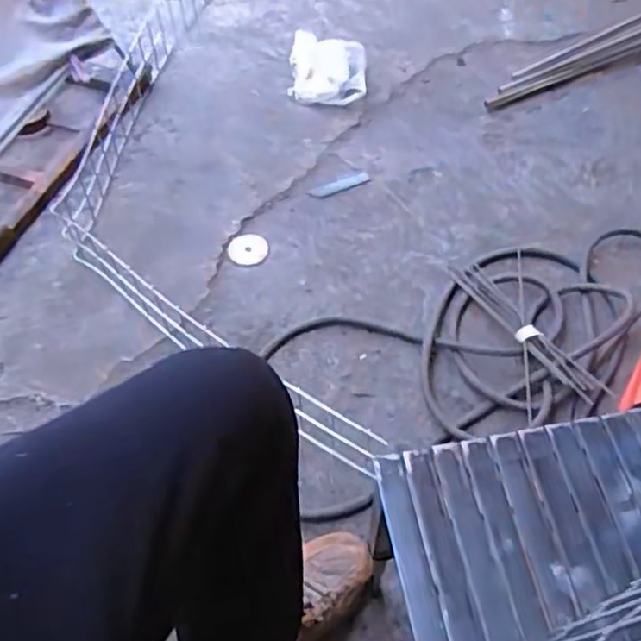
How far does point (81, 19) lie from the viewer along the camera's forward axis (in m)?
1.328

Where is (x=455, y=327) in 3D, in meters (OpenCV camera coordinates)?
(0.218, 0.012, 1.080)

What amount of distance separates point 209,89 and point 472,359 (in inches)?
32.28

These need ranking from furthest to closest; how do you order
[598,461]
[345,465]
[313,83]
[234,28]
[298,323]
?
[234,28] > [313,83] > [298,323] > [345,465] > [598,461]

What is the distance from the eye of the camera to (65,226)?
3.894ft

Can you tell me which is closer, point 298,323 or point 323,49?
point 298,323

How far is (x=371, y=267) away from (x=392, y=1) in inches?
33.59

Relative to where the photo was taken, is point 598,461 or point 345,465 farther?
point 345,465

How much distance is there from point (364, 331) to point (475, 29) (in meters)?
0.932

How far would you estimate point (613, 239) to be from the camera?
1.215 m

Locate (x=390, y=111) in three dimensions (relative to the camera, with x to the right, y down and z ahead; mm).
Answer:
(152, -444, 1461)

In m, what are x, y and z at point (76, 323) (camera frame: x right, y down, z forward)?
(-0.387, 0.006, 1.110)

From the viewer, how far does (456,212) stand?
4.083ft

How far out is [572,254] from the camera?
3.910ft

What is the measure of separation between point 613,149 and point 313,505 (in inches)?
38.43

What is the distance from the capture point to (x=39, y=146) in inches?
54.05

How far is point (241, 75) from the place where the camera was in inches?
58.92

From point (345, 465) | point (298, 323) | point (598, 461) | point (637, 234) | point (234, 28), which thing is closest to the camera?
point (598, 461)

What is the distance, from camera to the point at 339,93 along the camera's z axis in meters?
1.444

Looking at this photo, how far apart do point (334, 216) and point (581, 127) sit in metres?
0.585

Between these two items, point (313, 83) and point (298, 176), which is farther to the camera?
point (313, 83)

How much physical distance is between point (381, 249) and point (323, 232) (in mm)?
108

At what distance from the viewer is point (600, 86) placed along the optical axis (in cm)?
147.8
